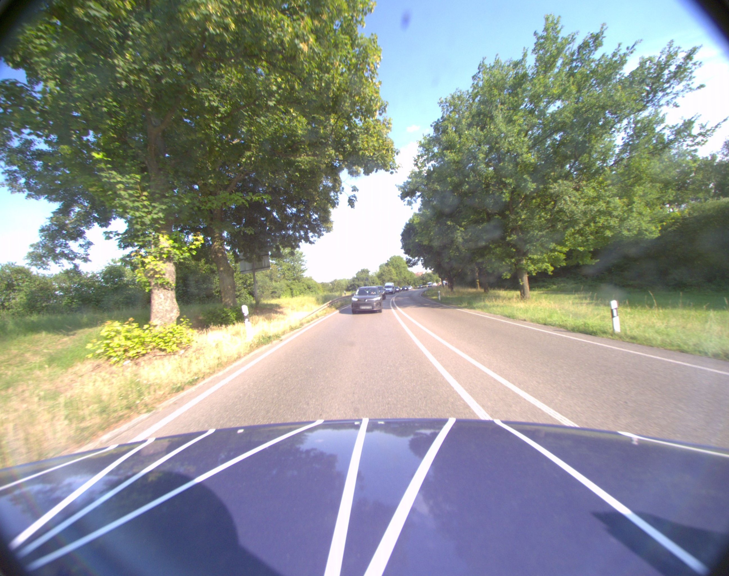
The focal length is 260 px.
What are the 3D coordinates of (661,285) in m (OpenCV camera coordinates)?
(28.92, -0.49, 25.04)

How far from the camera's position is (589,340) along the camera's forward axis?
719 cm

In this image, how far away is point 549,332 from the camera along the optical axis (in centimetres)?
843

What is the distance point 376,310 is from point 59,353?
495 inches

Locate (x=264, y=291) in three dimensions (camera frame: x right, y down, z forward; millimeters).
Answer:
(-12826, 94, 32461)

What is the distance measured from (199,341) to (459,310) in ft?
45.6

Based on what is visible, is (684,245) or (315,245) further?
(684,245)

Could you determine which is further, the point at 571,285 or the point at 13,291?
the point at 571,285

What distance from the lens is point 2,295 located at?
553 inches

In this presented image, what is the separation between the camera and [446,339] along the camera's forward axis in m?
7.90

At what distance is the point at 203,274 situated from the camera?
23.5m

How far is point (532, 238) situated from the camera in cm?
1684

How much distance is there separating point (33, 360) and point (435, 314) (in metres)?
14.4

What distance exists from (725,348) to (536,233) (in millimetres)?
9302

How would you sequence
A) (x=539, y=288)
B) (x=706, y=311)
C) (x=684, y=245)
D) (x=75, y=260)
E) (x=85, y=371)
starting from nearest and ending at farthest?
(x=85, y=371)
(x=75, y=260)
(x=706, y=311)
(x=684, y=245)
(x=539, y=288)

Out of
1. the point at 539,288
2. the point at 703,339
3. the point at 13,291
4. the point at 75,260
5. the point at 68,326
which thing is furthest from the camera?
the point at 539,288

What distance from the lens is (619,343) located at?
21.9ft

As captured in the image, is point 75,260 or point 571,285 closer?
point 75,260

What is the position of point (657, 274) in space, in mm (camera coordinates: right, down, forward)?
(29649, -1709, 26060)

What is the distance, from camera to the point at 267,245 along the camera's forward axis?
15.3 m

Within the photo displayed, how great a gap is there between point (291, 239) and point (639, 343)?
11531 mm

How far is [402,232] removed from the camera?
4147 centimetres

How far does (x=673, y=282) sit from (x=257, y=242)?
36.4m
